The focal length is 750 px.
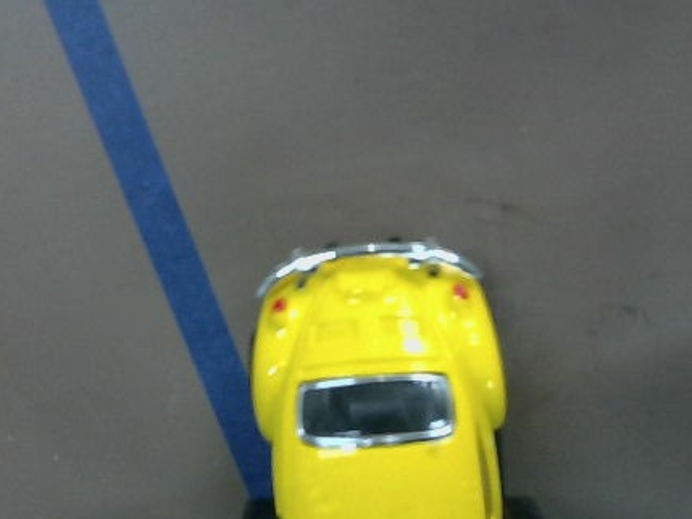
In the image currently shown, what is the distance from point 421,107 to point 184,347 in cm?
7.0

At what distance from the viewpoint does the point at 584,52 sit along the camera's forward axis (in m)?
0.137

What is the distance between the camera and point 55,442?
168 millimetres

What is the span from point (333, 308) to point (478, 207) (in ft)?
0.123

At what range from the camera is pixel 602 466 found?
158 mm

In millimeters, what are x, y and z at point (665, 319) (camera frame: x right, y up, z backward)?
(63, -12, -149)

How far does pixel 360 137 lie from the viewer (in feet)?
0.474

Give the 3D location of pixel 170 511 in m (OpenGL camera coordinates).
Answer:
(-0.040, -0.058, -0.170)

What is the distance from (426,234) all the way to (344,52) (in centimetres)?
3.8

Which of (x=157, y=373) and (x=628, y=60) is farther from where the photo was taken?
(x=157, y=373)

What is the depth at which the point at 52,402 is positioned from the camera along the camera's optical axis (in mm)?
166

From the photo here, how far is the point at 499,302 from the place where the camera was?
15.1 centimetres

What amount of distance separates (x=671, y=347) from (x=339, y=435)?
7.2 centimetres

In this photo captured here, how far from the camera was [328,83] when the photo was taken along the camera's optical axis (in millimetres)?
142

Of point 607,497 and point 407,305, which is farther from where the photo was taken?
point 607,497

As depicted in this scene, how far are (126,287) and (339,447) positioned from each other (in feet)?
0.201

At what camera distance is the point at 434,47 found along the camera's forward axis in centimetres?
13.9

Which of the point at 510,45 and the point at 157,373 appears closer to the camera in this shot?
the point at 510,45

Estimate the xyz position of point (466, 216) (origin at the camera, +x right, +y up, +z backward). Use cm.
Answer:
(2.4, 0.8, -14.7)

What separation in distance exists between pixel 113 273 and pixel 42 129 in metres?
0.032

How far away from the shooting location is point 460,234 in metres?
0.148
